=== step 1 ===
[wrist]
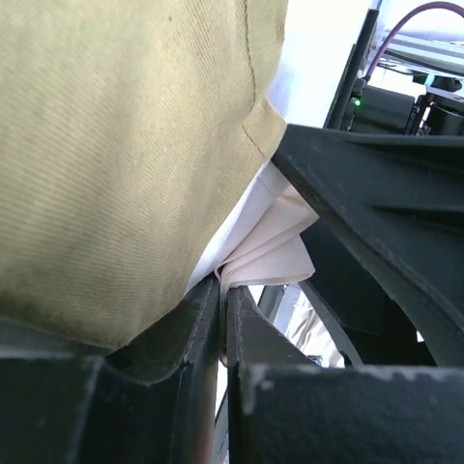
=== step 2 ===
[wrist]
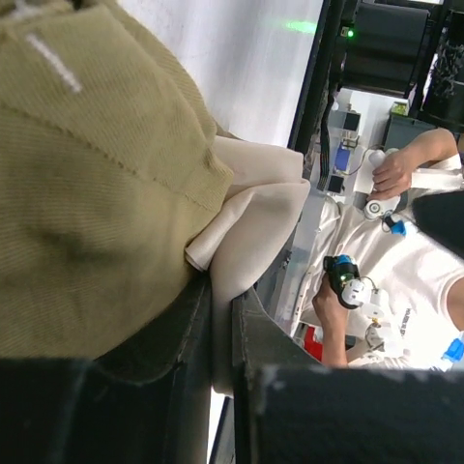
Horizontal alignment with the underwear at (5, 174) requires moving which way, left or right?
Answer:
left
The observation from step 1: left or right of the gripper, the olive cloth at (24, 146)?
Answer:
left
